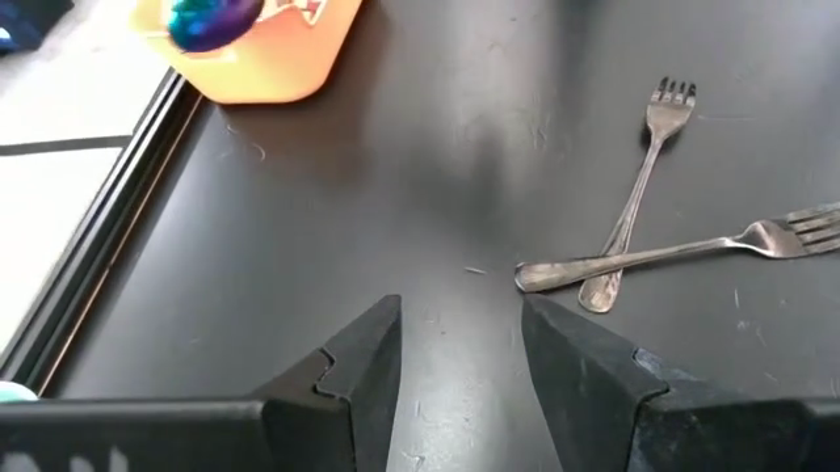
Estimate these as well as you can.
Is the fork at (801, 235) left or right of the gripper, and by how much? I need it in mm. Count right as positive.

+178

How far must the end effector move forward until its tips are level with the fork at (801, 235)? I need it in mm.

103

